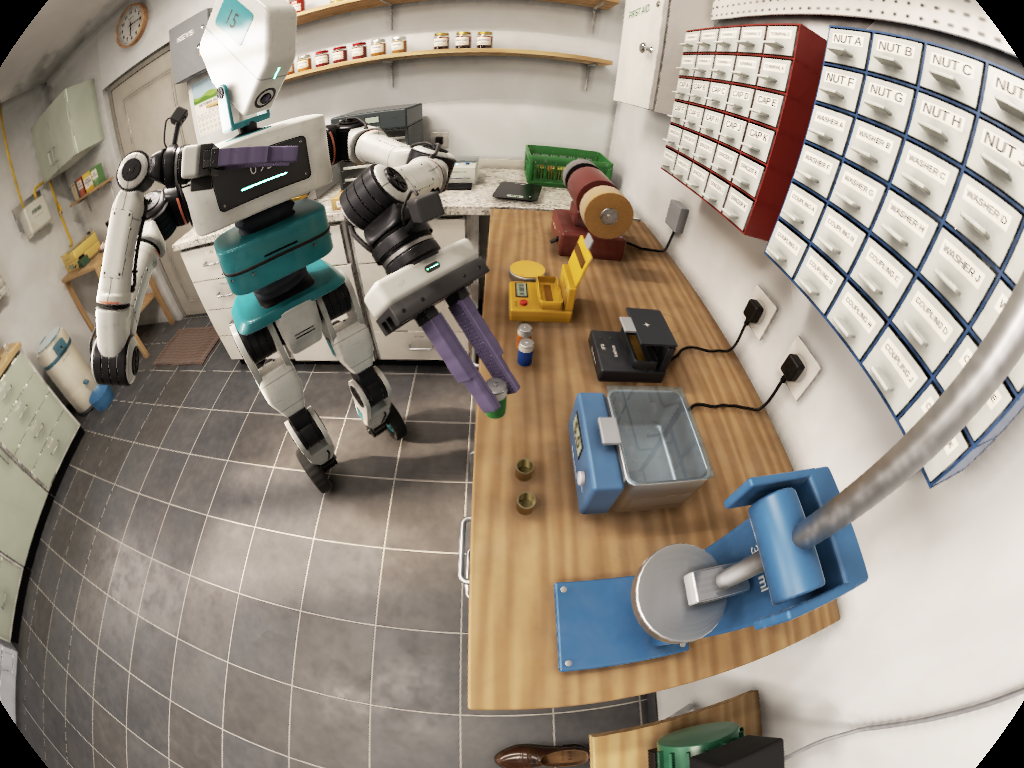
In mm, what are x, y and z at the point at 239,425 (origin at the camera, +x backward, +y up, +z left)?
(-1500, -214, 1407)

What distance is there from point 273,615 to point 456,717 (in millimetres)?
750

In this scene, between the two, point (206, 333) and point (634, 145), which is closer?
point (634, 145)

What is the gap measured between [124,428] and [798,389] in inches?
122.92

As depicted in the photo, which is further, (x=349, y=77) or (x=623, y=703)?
(x=349, y=77)

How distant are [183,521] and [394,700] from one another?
123.8cm

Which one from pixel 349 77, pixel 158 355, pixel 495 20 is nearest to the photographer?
pixel 495 20

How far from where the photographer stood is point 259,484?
1305 mm

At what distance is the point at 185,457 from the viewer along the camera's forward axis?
1.324 metres

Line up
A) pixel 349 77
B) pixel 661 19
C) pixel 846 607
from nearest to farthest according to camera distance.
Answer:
1. pixel 846 607
2. pixel 661 19
3. pixel 349 77

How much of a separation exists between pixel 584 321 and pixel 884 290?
56.1 centimetres

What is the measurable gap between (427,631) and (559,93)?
2.249 metres

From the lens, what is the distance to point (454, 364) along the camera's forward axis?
37.2 cm

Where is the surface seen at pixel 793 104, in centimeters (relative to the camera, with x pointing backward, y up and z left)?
(-29.7, 40.4, -40.7)

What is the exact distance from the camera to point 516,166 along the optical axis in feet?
5.115

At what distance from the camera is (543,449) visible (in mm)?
519

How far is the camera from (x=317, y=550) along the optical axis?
1.157 m

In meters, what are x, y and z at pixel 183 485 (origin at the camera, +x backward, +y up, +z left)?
(-1.222, -0.501, 1.622)

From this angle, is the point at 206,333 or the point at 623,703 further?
the point at 206,333

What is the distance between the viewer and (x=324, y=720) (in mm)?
720

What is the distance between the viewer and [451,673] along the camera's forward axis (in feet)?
2.998

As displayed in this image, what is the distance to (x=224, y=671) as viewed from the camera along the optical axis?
2.413ft

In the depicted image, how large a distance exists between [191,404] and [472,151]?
2108 millimetres
